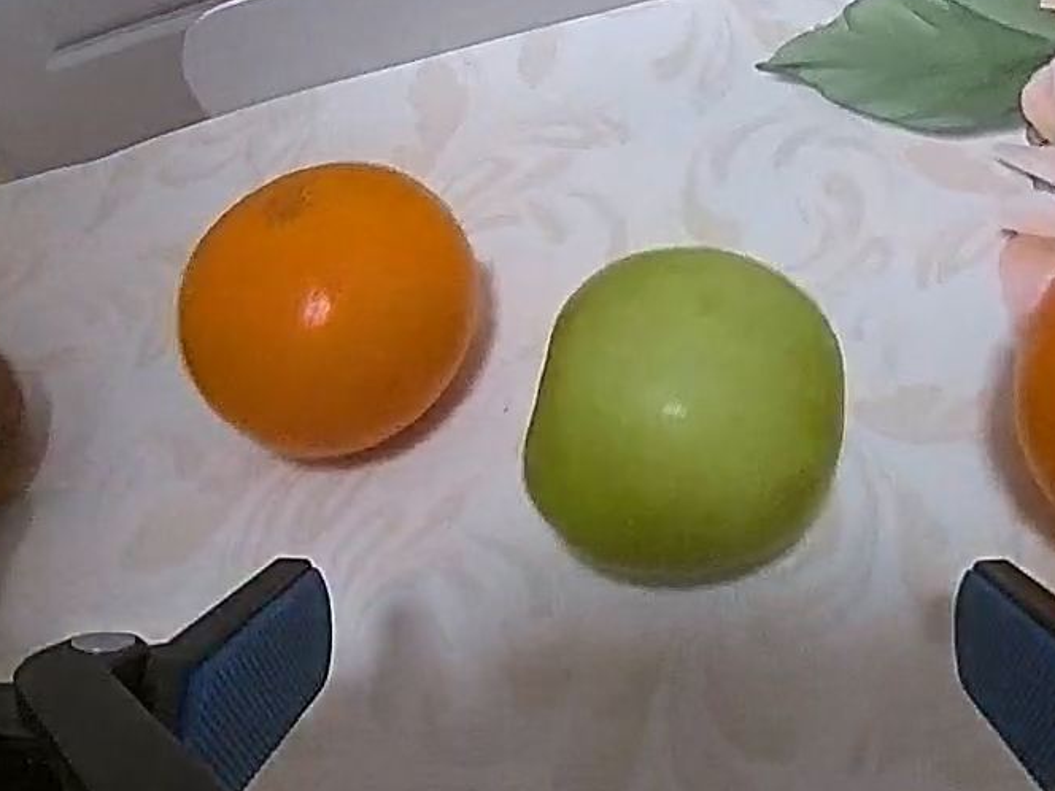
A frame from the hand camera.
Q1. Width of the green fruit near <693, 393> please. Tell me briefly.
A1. Just about 4.6 cm.

